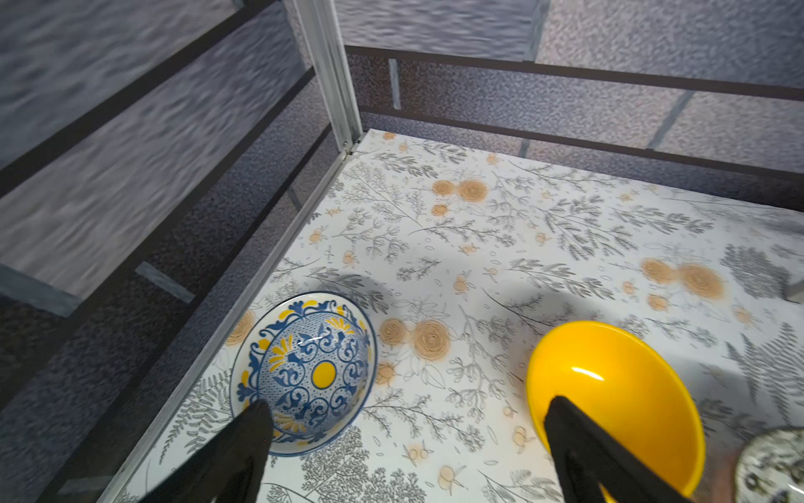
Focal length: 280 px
In the left-right direction, the yellow bowl near column 619, row 404 is displaced from the claw by 7 in to the right.
Along the tool axis, the blue-patterned bowl near column 304, row 375 sits beyond the tool tip by 5 in.
To grasp the blue-patterned bowl near column 304, row 375, the jaws have to slide left.
The remaining forward travel before the fingers are even with the yellow bowl near column 619, row 404 is 4 in.
